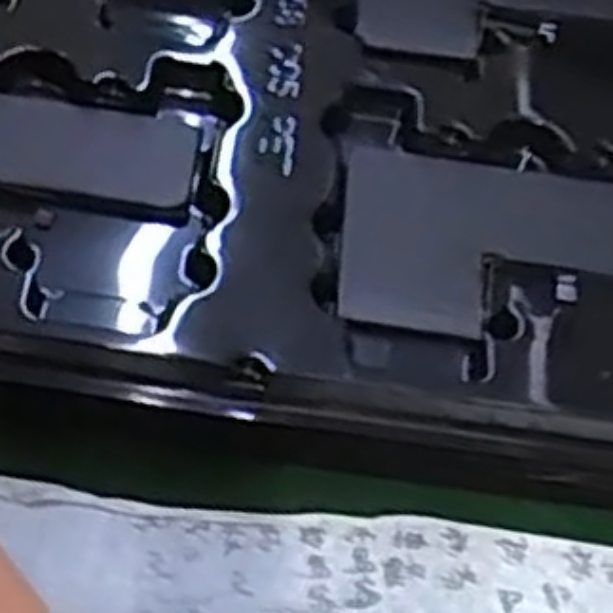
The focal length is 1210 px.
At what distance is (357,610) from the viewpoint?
29.2cm

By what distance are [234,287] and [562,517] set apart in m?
0.101

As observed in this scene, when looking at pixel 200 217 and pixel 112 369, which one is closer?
pixel 112 369

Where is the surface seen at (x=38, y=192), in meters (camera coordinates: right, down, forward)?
(-0.071, -0.030, 0.315)

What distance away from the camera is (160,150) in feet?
1.071

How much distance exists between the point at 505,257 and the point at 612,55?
9.0 centimetres

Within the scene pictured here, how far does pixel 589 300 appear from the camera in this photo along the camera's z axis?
1.054 feet

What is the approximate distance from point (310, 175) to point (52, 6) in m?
0.096

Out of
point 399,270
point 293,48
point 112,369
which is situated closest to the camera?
point 112,369

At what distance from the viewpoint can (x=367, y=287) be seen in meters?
0.312

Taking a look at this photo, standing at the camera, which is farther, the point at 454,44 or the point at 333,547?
the point at 454,44

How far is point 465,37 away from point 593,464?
0.460 feet

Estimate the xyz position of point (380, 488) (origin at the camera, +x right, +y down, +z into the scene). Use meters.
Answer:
(0.018, 0.045, 0.308)

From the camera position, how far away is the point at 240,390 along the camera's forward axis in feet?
0.939

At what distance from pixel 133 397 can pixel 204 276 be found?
0.037m

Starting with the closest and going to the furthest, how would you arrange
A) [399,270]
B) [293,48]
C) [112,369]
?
[112,369] → [399,270] → [293,48]

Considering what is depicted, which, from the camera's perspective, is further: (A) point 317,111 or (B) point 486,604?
(A) point 317,111

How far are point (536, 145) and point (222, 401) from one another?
0.399ft

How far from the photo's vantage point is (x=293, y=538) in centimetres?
29.9

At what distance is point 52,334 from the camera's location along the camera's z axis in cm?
28.5

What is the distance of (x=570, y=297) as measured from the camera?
32.1 centimetres

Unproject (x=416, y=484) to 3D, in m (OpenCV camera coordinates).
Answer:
(0.027, 0.044, 0.311)

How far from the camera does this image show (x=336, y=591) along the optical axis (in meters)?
0.294
